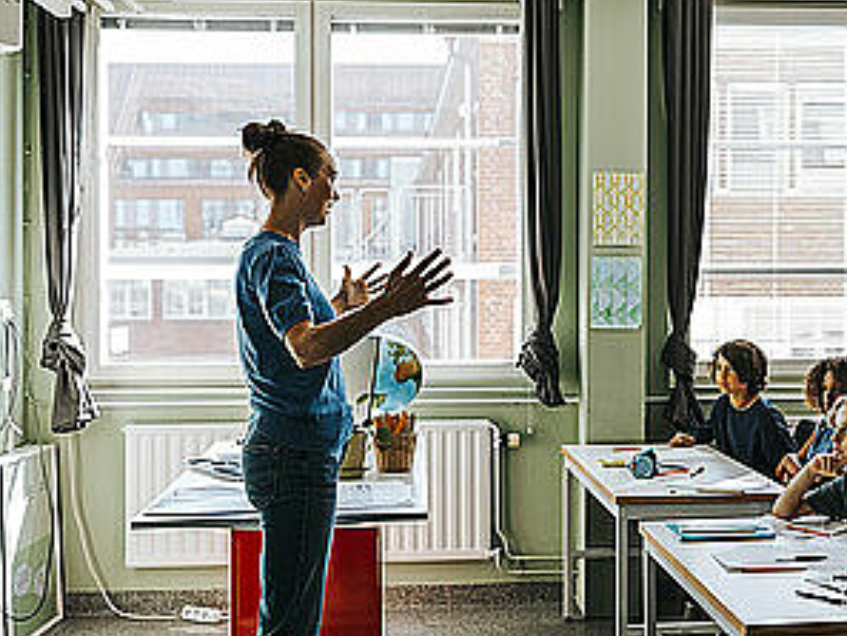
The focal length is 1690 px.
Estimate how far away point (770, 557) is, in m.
4.236
